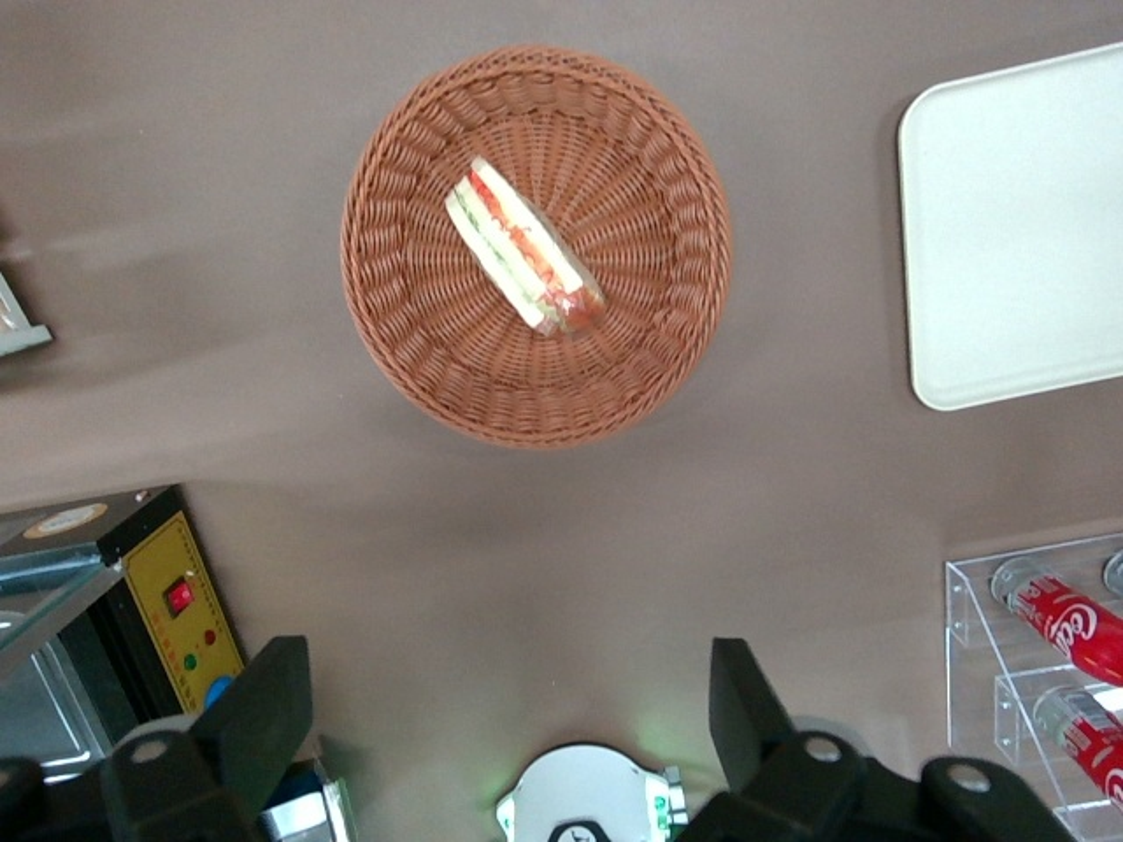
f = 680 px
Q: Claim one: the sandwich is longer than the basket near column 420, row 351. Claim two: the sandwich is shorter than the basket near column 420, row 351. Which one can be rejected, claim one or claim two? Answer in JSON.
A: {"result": "claim one"}
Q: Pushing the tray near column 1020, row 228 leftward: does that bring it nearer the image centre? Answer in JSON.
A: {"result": "yes"}
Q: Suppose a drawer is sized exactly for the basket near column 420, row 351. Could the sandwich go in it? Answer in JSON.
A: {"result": "yes"}
